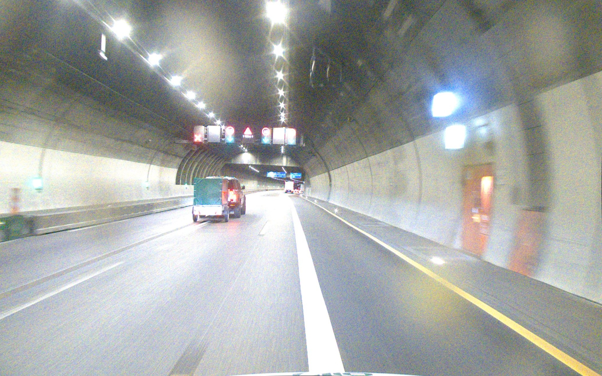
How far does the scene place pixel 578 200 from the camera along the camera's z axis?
775 centimetres

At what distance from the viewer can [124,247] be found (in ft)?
40.4

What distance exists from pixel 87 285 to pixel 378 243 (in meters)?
7.80

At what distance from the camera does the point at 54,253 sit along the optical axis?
11140 millimetres

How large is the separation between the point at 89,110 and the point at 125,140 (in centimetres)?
859

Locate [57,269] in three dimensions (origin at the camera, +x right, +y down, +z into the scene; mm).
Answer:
(-4411, 1437, 8993)

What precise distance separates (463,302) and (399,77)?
946cm

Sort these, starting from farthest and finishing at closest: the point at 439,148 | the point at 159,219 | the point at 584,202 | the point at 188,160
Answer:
1. the point at 188,160
2. the point at 159,219
3. the point at 439,148
4. the point at 584,202

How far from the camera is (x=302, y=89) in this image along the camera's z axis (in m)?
29.1

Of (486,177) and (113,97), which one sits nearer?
(486,177)

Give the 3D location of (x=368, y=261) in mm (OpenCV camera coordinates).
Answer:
(1281, 1493, 10418)

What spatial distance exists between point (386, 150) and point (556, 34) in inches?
577

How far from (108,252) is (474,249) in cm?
846

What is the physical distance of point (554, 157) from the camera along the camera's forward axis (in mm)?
8446

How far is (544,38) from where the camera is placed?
769 centimetres

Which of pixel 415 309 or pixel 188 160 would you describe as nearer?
pixel 415 309

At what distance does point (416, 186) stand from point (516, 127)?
8.34m

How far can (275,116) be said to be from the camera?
48053 millimetres

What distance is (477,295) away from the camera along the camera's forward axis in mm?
7099

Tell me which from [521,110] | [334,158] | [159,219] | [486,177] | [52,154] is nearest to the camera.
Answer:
[521,110]

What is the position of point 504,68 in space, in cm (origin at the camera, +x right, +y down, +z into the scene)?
(352, -197, 895)

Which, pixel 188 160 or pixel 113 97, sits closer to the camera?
pixel 113 97

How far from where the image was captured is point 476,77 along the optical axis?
10523 mm
